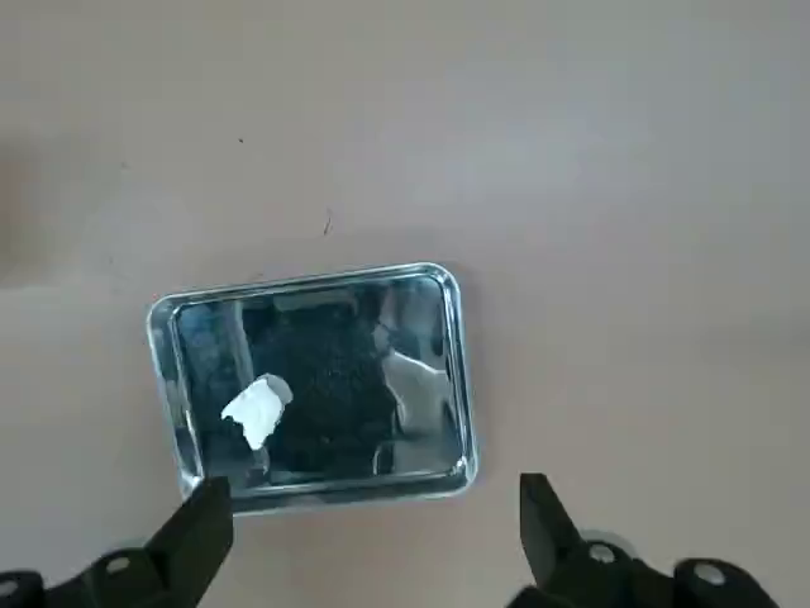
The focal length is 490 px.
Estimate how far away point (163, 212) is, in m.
0.410
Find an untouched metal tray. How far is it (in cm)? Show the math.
Location: (363, 345)
Edge pixels: (165, 409), (466, 375)
Apparent size = sqrt((466 - 165)^2 + (409 - 375)^2) = 303 px
Actual size: about 26.7 cm
Depth = focal length * actual size / apparent size = 490 * 26.7 / 303 = 43.2 cm
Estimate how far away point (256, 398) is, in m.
0.426
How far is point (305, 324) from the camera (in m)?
0.414
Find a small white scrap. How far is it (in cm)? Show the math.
Location: (257, 408)
Edge pixels: (243, 427), (286, 384)
Apparent size = sqrt((286 - 243)^2 + (427 - 384)^2) = 61 px
Actual size: about 5.6 cm
Depth = focal length * actual size / apparent size = 490 * 5.6 / 61 = 45.0 cm
